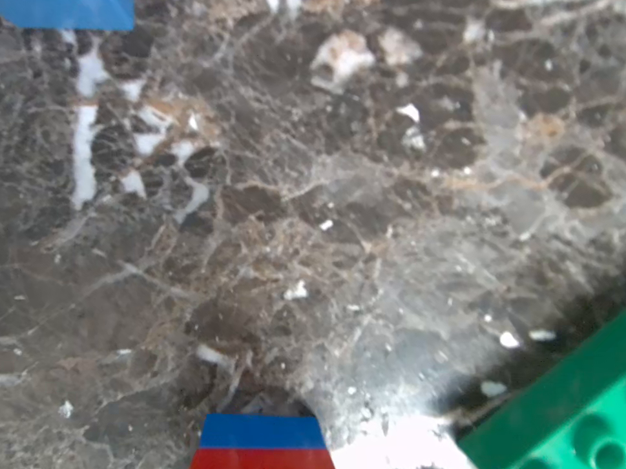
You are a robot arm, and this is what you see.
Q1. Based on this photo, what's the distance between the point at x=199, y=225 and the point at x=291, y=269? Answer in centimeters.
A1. Approximately 2.7 centimeters.

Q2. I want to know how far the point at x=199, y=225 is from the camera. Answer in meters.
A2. Looks like 0.115 meters.

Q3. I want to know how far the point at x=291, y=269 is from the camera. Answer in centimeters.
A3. It's 11.9 centimeters away.

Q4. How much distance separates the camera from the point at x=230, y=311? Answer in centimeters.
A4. 11.7 centimeters from the camera.

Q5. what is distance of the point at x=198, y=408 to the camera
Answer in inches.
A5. 4.6 inches from the camera.

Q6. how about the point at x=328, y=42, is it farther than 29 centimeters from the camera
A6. no

